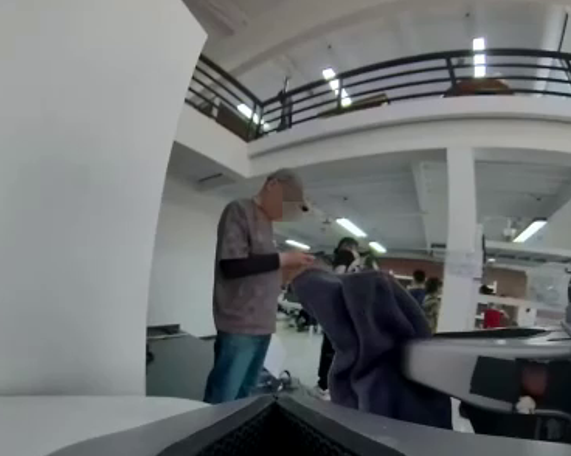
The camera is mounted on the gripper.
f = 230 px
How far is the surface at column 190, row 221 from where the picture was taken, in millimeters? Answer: 3830
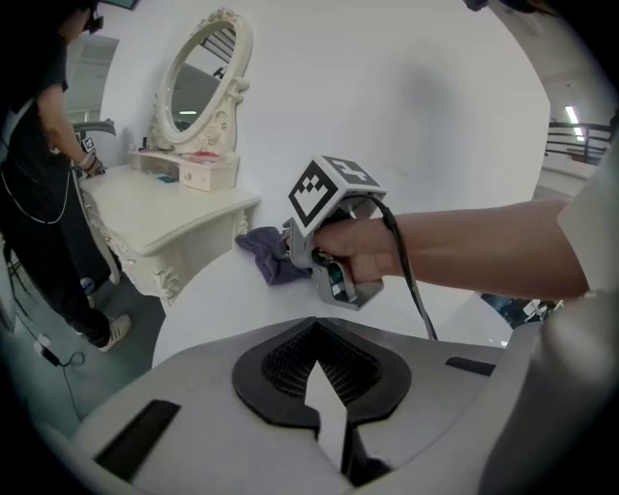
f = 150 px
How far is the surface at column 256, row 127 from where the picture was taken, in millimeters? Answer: 425
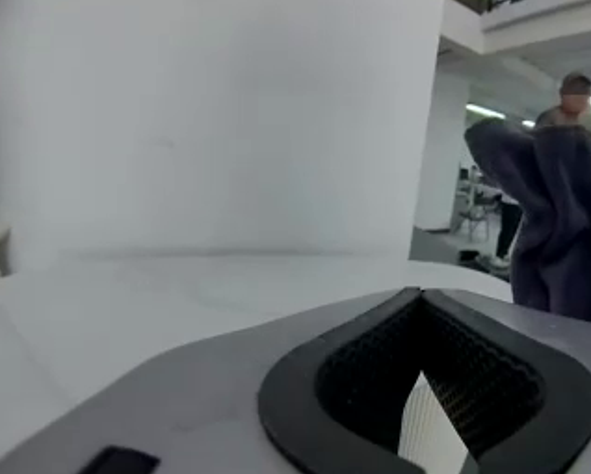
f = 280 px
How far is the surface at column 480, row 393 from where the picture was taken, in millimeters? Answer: 73
